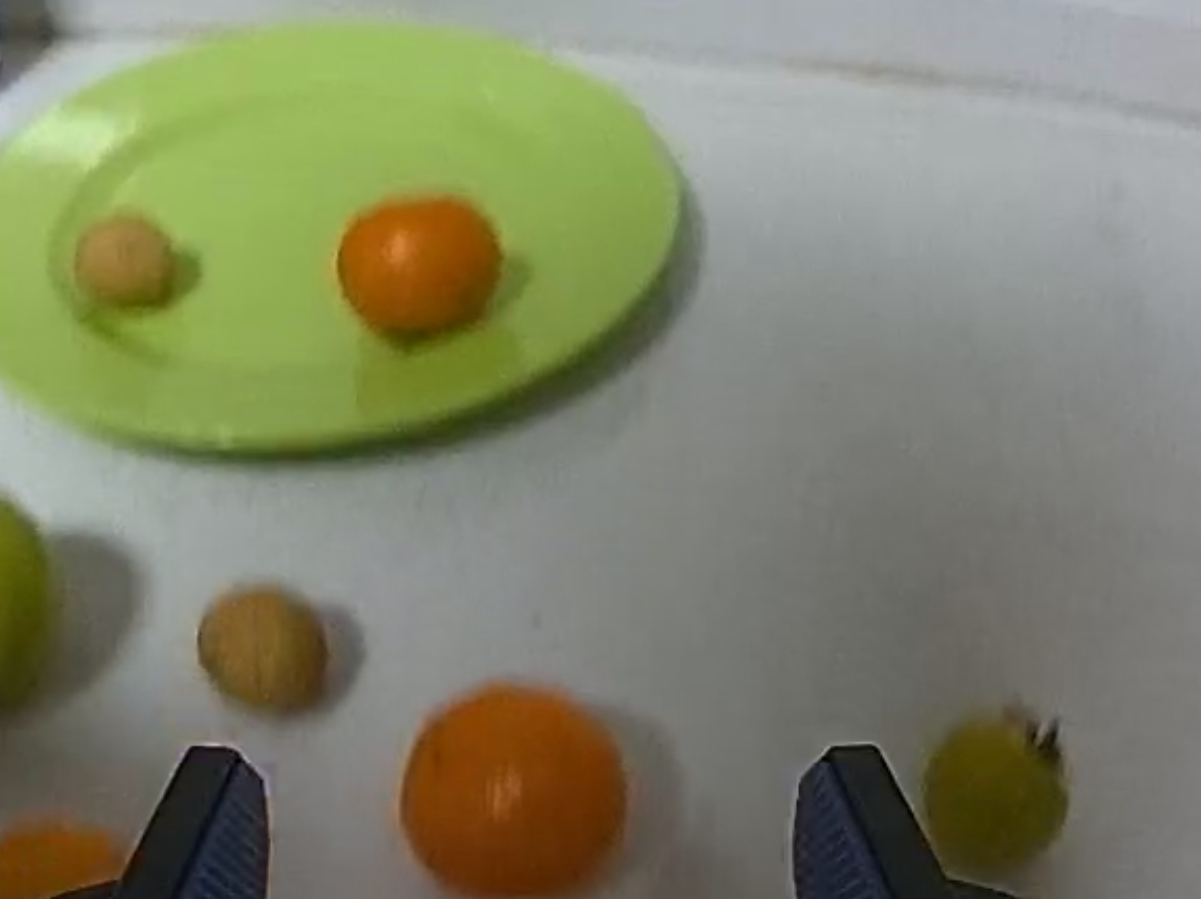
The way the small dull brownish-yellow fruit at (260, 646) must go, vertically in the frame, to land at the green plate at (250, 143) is up.
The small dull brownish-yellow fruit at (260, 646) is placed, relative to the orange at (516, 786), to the left in this shot.
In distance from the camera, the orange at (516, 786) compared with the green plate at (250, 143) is closer.
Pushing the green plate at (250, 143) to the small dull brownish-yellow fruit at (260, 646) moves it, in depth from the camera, closer
